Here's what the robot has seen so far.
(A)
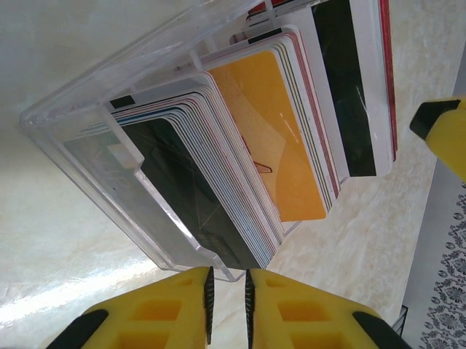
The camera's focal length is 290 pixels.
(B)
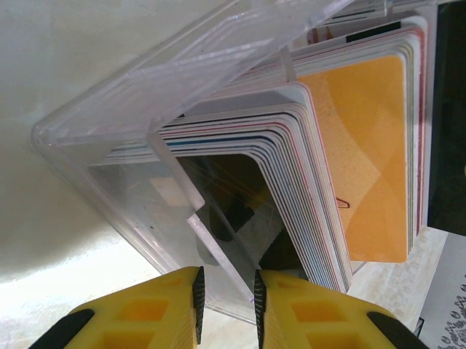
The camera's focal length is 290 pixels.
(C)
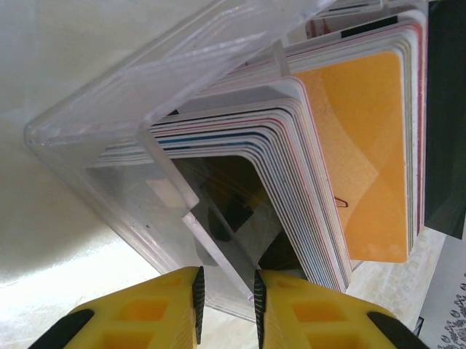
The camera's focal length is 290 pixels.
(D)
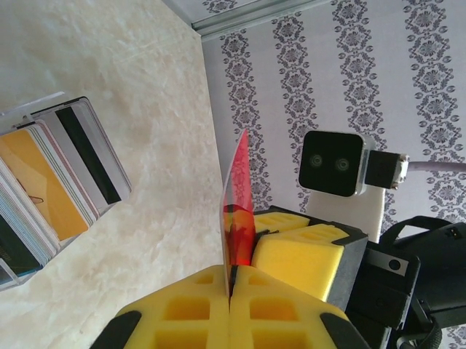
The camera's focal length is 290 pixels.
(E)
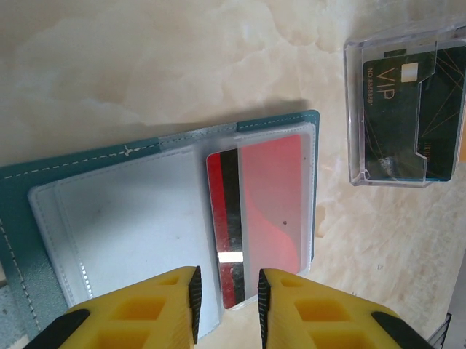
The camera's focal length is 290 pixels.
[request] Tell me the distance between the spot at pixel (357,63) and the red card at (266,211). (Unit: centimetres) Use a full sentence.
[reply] Taking depth into account, the spot at pixel (357,63) and the red card at (266,211) are 11.9 cm apart.
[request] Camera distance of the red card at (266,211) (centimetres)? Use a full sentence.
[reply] The z-distance from the camera to the red card at (266,211) is 14.7 cm.
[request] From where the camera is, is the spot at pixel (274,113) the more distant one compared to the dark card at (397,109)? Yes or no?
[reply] No
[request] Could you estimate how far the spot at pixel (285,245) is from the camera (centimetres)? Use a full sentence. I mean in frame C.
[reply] In camera coordinates, the spot at pixel (285,245) has a depth of 7.4 cm.
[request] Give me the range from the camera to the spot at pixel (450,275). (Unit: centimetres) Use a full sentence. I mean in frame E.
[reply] Measured from the camera, the spot at pixel (450,275) is 54.9 cm away.
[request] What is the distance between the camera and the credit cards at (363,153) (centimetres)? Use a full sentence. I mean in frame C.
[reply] From the lens, the credit cards at (363,153) is about 8.0 cm away.
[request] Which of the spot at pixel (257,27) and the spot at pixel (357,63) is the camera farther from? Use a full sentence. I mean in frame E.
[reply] Of the spot at pixel (257,27) and the spot at pixel (357,63), the more distant from the viewpoint is the spot at pixel (357,63).
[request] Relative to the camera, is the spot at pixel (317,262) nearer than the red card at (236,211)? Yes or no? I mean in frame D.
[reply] No
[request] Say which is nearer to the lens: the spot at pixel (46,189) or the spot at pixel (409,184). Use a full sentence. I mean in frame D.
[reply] Comparing the spot at pixel (46,189) and the spot at pixel (409,184), the smaller distance from the camera belongs to the spot at pixel (46,189).
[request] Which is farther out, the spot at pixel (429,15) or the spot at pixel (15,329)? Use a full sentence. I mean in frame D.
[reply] Of the spot at pixel (429,15) and the spot at pixel (15,329), the one sitting further away is the spot at pixel (429,15).
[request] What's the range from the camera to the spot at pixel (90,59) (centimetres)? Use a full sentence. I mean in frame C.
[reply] The distance between the lens and the spot at pixel (90,59) is 8.3 cm.
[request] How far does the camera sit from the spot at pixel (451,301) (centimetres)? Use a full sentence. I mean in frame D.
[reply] Measured from the camera, the spot at pixel (451,301) is 20.1 cm away.
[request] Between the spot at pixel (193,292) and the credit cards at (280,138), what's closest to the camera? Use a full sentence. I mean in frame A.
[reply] Of the spot at pixel (193,292) and the credit cards at (280,138), nearest the camera position is the spot at pixel (193,292).
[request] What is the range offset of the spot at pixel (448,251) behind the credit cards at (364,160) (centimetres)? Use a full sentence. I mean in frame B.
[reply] Along the optical axis, the spot at pixel (448,251) is offset behind the credit cards at (364,160) by 43.6 cm.
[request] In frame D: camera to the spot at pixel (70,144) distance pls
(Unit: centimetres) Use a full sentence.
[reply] The distance between the lens and the spot at pixel (70,144) is 21.7 cm.
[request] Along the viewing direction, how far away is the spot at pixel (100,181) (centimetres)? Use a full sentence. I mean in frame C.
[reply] Seen from the camera, the spot at pixel (100,181) lies at a depth of 8.8 cm.
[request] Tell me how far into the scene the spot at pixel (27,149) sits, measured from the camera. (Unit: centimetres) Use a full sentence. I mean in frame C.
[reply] Relative to the camera, the spot at pixel (27,149) sits at a depth of 8.0 cm.
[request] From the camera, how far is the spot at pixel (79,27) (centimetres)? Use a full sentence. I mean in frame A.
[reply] The spot at pixel (79,27) is at a depth of 11.2 cm.
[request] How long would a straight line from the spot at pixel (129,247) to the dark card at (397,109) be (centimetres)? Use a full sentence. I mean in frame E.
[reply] The spot at pixel (129,247) and the dark card at (397,109) are 18.2 cm apart.
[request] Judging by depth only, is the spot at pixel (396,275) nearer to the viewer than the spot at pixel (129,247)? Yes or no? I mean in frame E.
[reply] No
